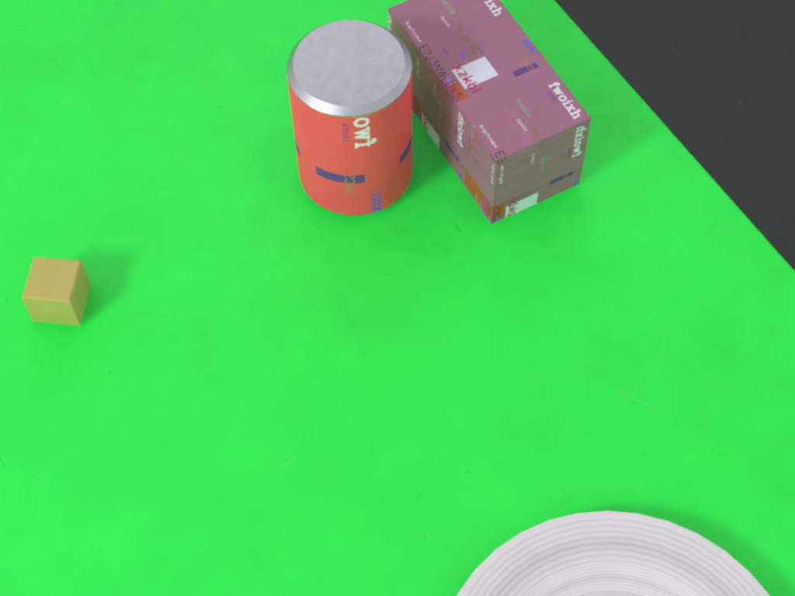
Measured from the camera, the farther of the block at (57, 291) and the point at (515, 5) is the point at (515, 5).
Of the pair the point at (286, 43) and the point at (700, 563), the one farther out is the point at (286, 43).
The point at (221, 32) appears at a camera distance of 37.8 in.
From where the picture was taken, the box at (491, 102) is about 33.0 in away.
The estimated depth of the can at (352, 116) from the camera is 31.0 in.
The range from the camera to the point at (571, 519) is 29.8 in.
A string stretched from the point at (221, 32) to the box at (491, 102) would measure 9.0 in.
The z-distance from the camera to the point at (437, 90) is 33.8 in.
